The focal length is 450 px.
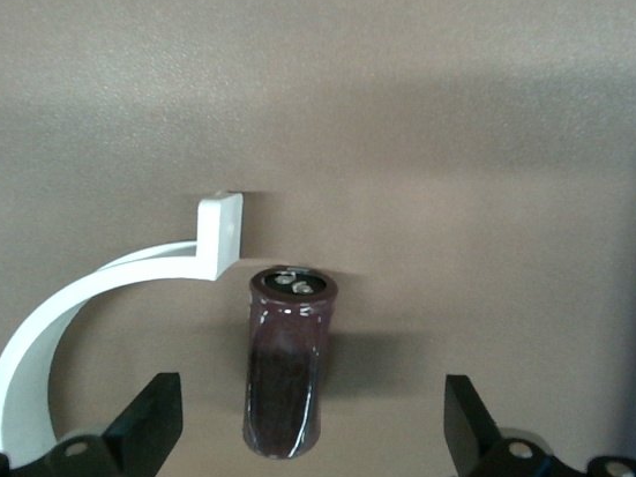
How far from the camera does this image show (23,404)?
0.175 meters

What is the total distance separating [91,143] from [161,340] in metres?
0.078

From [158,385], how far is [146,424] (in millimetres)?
16

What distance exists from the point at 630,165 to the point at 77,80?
7.48 inches

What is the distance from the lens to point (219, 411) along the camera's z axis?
189 mm

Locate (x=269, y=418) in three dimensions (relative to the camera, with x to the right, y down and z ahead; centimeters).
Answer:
(-1.6, 6.2, 15.5)

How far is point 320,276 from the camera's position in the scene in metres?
0.161

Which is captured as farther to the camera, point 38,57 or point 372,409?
point 372,409

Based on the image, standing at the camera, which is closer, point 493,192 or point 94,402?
point 493,192

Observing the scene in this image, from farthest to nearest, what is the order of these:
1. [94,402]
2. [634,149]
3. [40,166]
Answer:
[94,402], [40,166], [634,149]

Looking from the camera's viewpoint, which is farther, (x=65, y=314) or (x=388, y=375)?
(x=388, y=375)

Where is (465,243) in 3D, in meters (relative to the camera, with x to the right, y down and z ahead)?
(0.053, 0.002, 0.158)

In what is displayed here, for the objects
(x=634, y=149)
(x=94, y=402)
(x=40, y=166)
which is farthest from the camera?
(x=94, y=402)

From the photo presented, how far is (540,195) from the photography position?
15.1 centimetres

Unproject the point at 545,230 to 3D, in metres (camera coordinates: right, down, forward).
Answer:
(0.081, -0.003, 0.154)

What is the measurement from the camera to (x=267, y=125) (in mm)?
152

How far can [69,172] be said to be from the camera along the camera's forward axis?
164mm

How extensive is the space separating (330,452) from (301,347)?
0.071 meters

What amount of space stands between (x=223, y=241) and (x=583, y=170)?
123 mm

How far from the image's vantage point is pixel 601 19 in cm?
13.3

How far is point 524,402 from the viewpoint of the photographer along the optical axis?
0.174 metres

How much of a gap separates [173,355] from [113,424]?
6.2cm

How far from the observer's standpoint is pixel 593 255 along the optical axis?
0.155 meters
